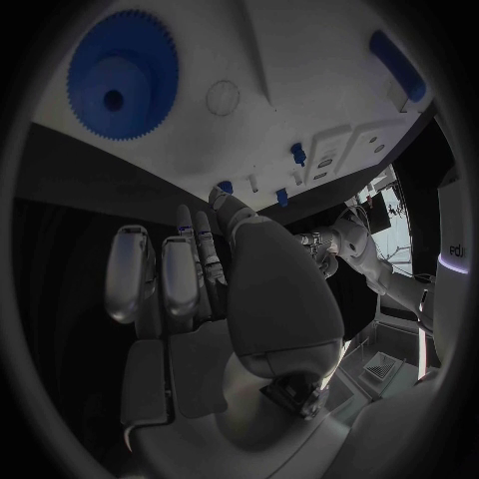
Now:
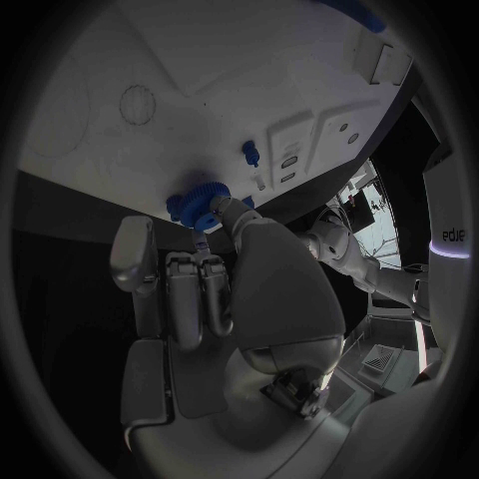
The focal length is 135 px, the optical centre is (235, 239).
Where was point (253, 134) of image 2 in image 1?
[302, 138]
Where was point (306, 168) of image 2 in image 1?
[336, 169]
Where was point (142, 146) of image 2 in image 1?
[213, 134]
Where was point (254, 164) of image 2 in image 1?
[301, 163]
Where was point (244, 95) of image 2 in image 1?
[306, 108]
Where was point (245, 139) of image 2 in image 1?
[295, 141]
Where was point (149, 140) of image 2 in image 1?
[221, 130]
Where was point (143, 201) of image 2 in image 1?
[195, 183]
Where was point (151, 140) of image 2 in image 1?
[223, 130]
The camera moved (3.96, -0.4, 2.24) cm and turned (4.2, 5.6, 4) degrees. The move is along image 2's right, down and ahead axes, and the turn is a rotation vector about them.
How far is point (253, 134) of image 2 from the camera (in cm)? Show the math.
Same point in image 1: (302, 138)
Lens distortion: too large to triangulate
Depth by eye ≈ 11.7 cm
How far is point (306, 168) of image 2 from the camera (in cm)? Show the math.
Same point in image 1: (336, 169)
Lens distortion: too large to triangulate
Depth by eye ≈ 20.2 cm
